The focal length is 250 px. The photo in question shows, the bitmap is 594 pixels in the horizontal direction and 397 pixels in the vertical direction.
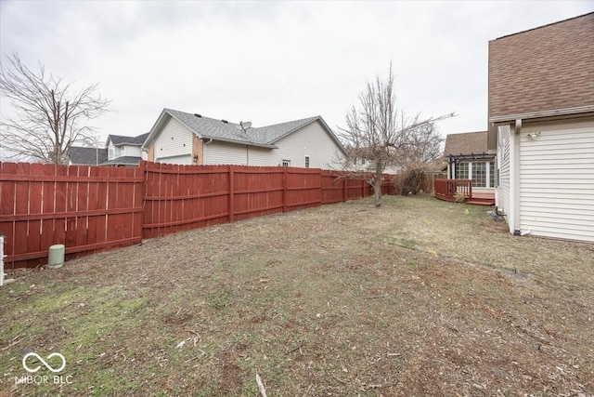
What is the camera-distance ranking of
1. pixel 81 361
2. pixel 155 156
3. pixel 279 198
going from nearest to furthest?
pixel 81 361, pixel 279 198, pixel 155 156

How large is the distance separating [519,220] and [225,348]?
7.47m

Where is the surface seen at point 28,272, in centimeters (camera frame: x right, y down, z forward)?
(-425, 117, 401)

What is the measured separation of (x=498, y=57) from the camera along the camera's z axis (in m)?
8.34

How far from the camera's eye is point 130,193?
5418 mm

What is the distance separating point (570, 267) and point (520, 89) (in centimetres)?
490

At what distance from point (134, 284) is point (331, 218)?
5995 millimetres

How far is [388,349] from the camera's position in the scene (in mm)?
2205

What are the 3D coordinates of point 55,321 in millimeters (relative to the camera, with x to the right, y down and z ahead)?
(-2498, 1266, 2617)

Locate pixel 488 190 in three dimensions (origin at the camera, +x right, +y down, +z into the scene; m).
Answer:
(12.81, -0.56, 16.94)

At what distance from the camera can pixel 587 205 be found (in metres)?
5.63

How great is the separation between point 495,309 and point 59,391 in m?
4.07

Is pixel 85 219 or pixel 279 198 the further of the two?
pixel 279 198

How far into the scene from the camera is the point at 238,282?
355cm

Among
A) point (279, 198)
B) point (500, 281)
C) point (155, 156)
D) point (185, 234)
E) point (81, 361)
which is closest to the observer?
point (81, 361)

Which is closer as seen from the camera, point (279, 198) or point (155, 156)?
point (279, 198)

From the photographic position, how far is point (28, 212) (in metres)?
4.16

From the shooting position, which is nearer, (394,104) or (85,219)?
(85,219)

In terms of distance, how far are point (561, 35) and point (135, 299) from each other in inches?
491

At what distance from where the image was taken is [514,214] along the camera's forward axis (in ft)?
20.9

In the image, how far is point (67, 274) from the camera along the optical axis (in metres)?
3.94

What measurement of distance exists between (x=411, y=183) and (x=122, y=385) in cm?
1913

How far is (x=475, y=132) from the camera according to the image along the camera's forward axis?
22.5 meters
